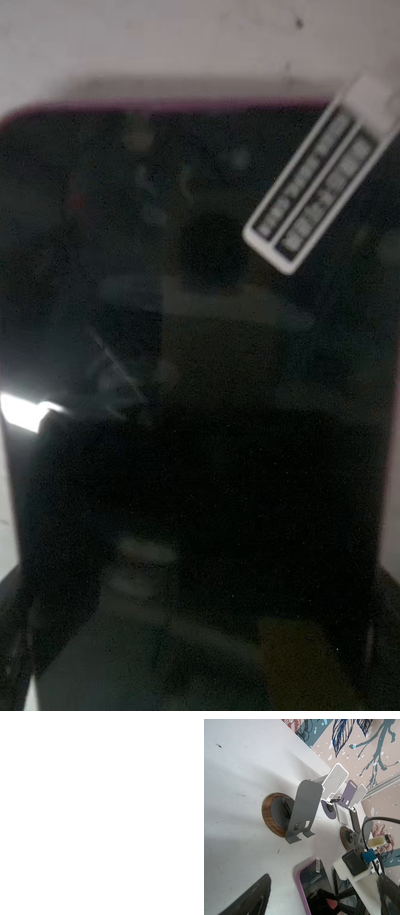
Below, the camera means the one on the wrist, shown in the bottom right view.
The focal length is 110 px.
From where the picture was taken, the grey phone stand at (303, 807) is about twenty centimetres away.
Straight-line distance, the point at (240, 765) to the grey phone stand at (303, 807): fourteen centimetres.
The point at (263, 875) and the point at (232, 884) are eight centimetres apart.
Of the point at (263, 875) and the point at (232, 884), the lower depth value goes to the point at (263, 875).
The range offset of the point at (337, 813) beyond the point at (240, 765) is nineteen centimetres.
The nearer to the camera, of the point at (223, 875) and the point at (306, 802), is the point at (223, 875).
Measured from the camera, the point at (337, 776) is twenty-seven centimetres away.
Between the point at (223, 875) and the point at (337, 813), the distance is thirty-six centimetres.
